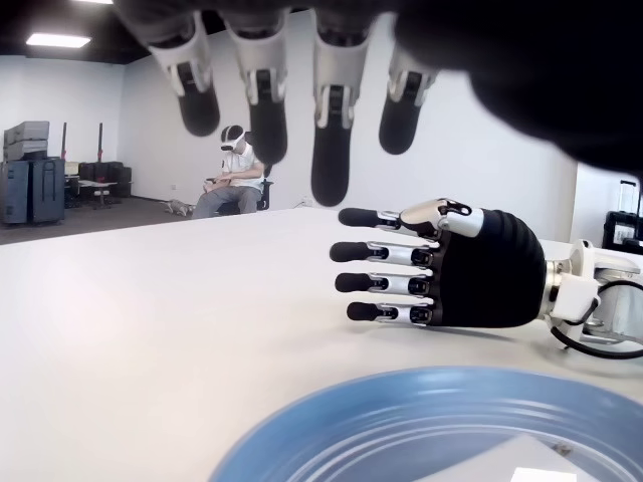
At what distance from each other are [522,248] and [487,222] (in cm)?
2.7

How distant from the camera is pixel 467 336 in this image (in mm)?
268

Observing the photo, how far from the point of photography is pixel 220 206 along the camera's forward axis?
275.0 cm

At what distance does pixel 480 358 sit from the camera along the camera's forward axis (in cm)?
23.2

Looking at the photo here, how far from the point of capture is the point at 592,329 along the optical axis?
0.224 meters

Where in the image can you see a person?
(234, 181)

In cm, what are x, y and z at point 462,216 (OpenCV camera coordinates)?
(8.0, -1.8, 22.7)

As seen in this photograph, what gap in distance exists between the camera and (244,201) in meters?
2.755

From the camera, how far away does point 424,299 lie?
0.253 metres

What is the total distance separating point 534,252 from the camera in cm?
22.3

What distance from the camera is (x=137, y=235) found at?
52.6 centimetres

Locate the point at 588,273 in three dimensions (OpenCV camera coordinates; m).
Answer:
(0.156, 0.014, 0.203)
